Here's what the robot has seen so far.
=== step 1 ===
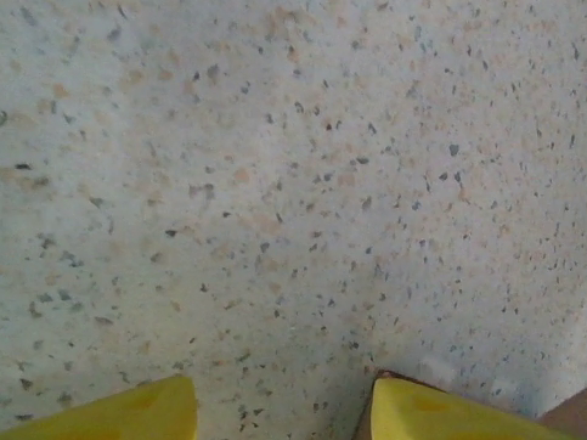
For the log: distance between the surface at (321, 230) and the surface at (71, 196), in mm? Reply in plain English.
The distance separating the surface at (321, 230) and the surface at (71, 196) is roughly 60 millimetres.
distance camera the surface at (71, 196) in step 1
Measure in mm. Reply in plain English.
From the lens, the surface at (71, 196) in step 1 is about 87 millimetres away.
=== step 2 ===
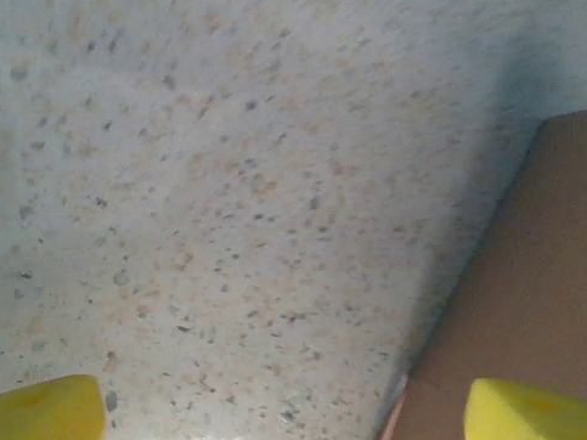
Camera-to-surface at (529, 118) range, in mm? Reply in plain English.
The estimated depth of the surface at (529, 118) from the camera is 235 millimetres.
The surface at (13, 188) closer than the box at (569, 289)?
Yes.
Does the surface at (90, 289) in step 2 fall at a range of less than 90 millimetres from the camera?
No.
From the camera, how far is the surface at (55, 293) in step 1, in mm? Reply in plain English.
The range from the camera to the surface at (55, 293) in step 1 is 87 millimetres.
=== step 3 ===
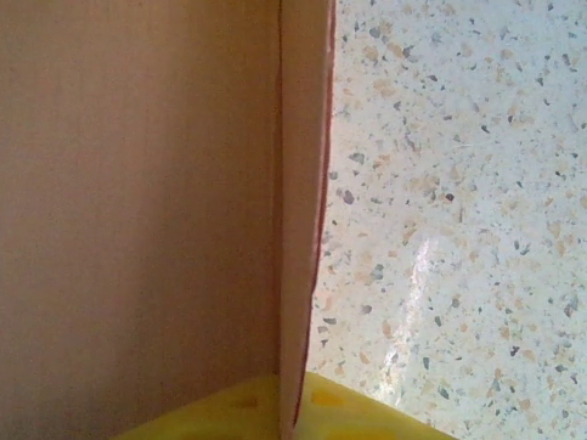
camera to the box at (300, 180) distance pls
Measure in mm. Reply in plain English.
The camera sees the box at (300, 180) at a depth of 94 millimetres.
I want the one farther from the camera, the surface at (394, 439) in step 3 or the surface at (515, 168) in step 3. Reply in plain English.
Between the surface at (394, 439) in step 3 and the surface at (515, 168) in step 3, the more distant from the lens is the surface at (515, 168) in step 3.
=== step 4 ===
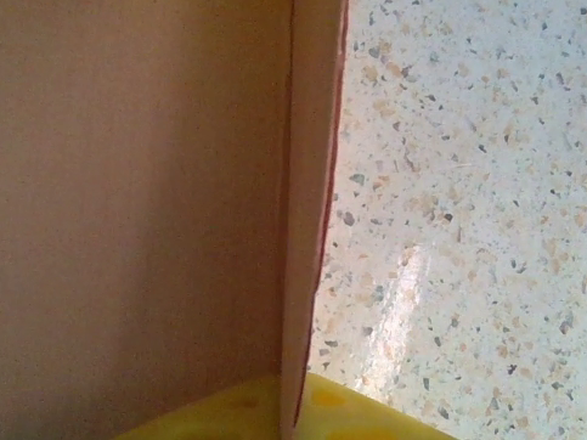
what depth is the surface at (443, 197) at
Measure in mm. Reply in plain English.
The camera sees the surface at (443, 197) at a depth of 119 millimetres.
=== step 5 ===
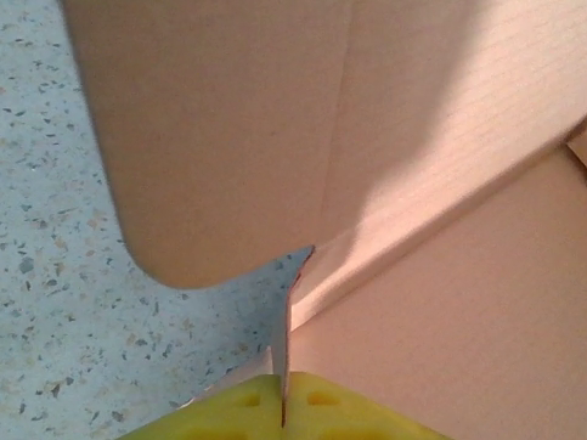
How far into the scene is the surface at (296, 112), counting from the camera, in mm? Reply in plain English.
The depth of the surface at (296, 112) is 61 millimetres.
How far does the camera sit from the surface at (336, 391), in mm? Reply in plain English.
The camera is separated from the surface at (336, 391) by 81 millimetres.
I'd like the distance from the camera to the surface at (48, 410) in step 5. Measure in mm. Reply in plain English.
The estimated depth of the surface at (48, 410) in step 5 from the camera is 126 millimetres.
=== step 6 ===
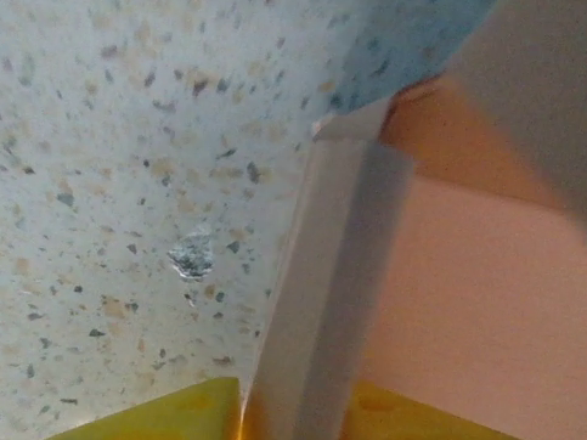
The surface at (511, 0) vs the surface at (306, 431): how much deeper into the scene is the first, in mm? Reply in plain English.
Relative to the camera, the surface at (511, 0) is deeper than the surface at (306, 431) by 34 millimetres.
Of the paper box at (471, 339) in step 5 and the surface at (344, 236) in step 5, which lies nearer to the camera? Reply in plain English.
In the depth comparison of the paper box at (471, 339) in step 5 and the surface at (344, 236) in step 5, the closer one is the surface at (344, 236) in step 5.
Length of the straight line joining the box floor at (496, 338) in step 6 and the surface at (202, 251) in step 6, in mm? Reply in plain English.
In the real scene, the box floor at (496, 338) in step 6 and the surface at (202, 251) in step 6 are separated by 69 millimetres, point to point.
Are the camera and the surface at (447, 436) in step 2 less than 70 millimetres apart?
No.
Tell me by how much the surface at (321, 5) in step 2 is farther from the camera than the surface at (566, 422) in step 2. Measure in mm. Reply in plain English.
Seen from the camera, the surface at (321, 5) in step 2 lies further off than the surface at (566, 422) in step 2 by about 81 millimetres.
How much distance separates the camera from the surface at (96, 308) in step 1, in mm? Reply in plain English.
The z-distance from the camera to the surface at (96, 308) in step 1 is 92 millimetres.
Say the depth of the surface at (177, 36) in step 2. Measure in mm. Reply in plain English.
The camera is separated from the surface at (177, 36) in step 2 by 125 millimetres.
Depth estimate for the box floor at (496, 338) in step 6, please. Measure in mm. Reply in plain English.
The box floor at (496, 338) in step 6 sits 108 millimetres from the camera.
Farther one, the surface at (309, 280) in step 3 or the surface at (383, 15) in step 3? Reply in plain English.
Comparing the surface at (309, 280) in step 3 with the surface at (383, 15) in step 3, the object at greater depth is the surface at (383, 15) in step 3.
